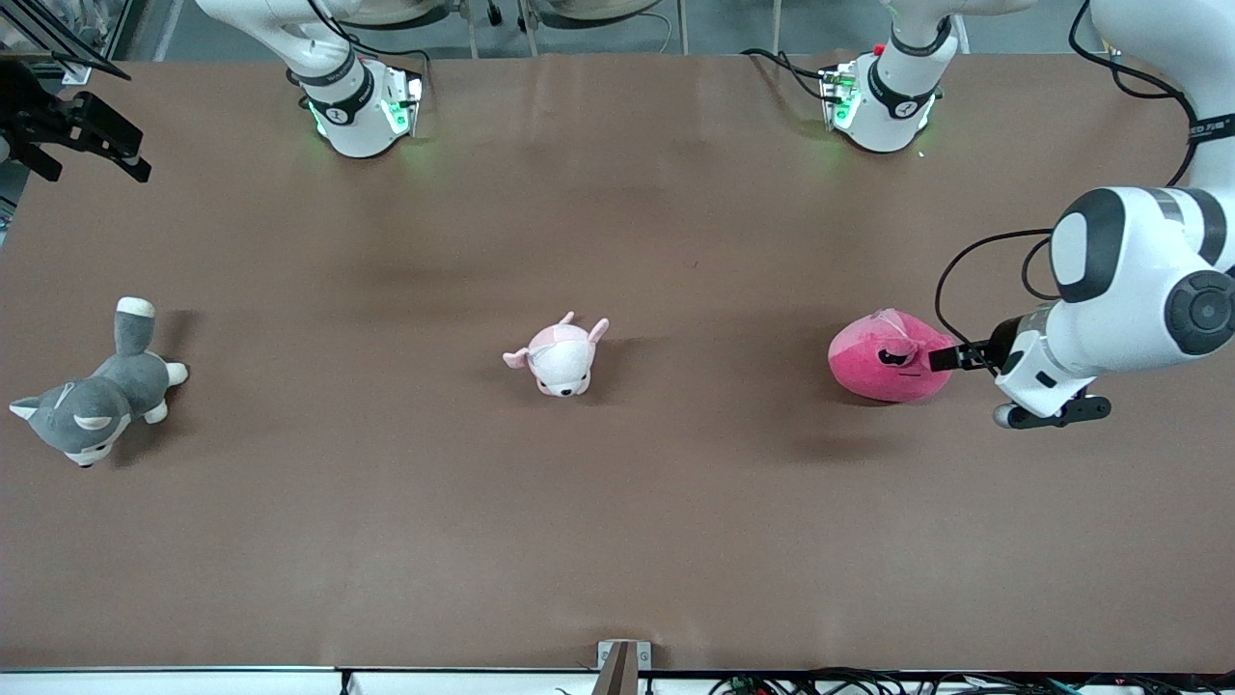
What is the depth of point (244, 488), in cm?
106.2
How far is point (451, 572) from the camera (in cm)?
101.0
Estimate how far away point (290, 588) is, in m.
1.01
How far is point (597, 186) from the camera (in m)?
1.25
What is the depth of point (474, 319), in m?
1.16
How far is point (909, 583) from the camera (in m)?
0.99
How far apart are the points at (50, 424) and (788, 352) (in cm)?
116.1
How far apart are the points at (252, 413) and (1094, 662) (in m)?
1.40
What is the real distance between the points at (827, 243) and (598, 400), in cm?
52.7
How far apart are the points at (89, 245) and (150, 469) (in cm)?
48.9
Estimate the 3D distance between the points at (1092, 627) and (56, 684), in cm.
157.4
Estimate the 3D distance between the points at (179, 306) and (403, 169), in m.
0.49
